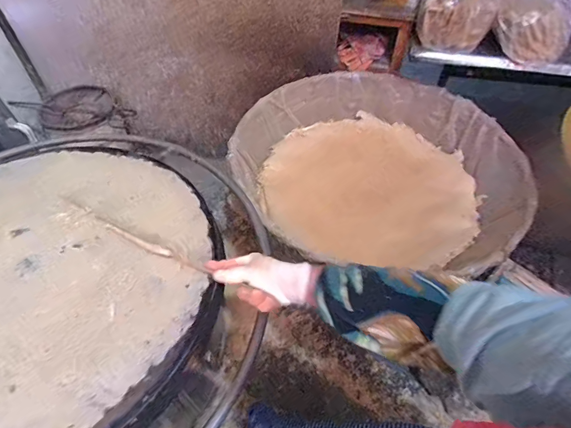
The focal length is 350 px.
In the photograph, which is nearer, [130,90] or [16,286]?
[16,286]

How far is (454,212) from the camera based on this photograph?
0.990 meters

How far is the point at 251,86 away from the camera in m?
1.343

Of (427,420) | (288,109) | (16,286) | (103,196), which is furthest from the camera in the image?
(288,109)

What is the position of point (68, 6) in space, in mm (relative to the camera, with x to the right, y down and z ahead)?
(-745, -711, 1177)

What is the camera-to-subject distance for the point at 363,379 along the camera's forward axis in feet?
3.364

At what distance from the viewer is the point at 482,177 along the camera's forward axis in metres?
1.090

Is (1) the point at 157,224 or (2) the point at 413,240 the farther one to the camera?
(2) the point at 413,240

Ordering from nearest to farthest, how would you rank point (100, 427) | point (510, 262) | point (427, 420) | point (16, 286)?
1. point (100, 427)
2. point (16, 286)
3. point (510, 262)
4. point (427, 420)

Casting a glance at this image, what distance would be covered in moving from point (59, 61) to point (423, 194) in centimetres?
138.7

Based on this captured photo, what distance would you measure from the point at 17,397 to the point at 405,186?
3.271ft

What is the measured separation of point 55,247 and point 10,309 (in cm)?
12.3

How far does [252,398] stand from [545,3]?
1.304 meters

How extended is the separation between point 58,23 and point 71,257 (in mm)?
1058

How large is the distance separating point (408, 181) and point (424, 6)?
49.4cm

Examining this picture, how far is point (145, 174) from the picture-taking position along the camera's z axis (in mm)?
755

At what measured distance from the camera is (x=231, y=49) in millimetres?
1246

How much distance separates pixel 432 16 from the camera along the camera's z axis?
101.3 centimetres

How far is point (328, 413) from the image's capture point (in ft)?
3.141

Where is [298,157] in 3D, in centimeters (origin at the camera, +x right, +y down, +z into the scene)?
(4.1, -18.6, 116.8)

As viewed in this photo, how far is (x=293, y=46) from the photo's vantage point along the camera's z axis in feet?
3.978

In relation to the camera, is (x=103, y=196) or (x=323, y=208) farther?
(x=323, y=208)

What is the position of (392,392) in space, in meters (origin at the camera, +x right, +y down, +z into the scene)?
(0.297, 0.498, 1.008)
